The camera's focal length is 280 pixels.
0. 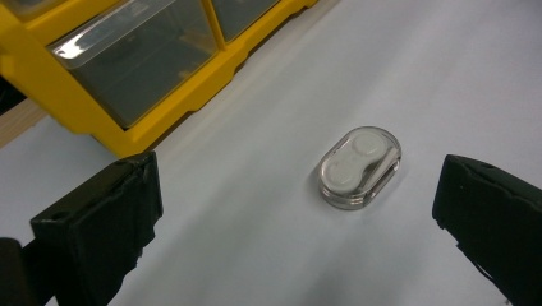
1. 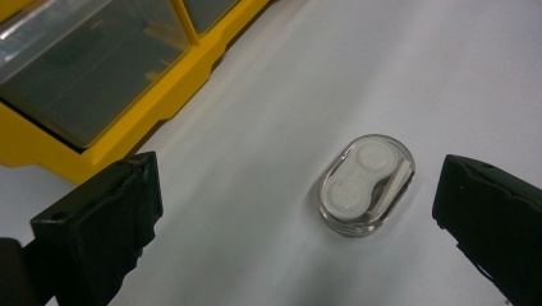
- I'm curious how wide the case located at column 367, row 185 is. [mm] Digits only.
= 41
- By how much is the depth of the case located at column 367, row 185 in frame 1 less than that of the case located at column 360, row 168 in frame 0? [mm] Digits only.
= 28
